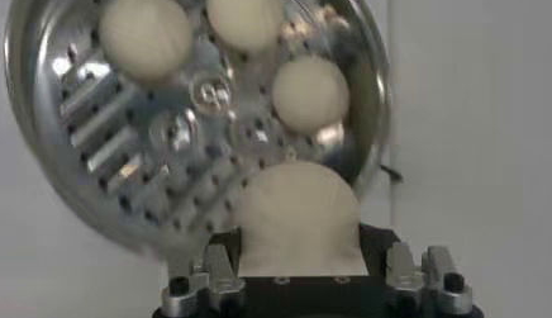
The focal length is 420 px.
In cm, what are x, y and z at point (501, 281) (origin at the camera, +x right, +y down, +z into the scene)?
(24.2, 13.1, 44.4)

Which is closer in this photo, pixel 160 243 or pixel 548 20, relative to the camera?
pixel 160 243

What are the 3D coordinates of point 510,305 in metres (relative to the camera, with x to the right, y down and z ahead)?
(0.243, 0.152, 0.431)

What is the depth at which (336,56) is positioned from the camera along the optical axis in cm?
40.1

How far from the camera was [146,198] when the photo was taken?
0.34 meters

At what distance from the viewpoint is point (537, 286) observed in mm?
410

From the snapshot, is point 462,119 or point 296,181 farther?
point 462,119

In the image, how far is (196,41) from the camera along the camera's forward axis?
37.8cm

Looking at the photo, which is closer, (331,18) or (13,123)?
(331,18)

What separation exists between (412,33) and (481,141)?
22.7 centimetres

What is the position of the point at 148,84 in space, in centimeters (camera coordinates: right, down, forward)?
(-10.8, -6.4, 35.5)

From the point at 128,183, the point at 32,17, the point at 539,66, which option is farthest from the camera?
the point at 539,66

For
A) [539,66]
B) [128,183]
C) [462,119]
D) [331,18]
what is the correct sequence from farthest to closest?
[462,119]
[539,66]
[331,18]
[128,183]

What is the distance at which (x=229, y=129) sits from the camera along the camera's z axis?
14.79 inches

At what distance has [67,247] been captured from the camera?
17.70 inches

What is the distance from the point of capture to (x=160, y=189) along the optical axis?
0.35 m

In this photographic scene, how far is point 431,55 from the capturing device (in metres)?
0.60

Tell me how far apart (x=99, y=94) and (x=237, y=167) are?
0.13m

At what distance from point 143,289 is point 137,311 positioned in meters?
0.02

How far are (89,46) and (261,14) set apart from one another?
0.15 m

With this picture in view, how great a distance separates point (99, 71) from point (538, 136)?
0.44 metres

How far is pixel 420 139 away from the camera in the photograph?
596mm

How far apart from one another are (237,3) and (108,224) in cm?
21.0
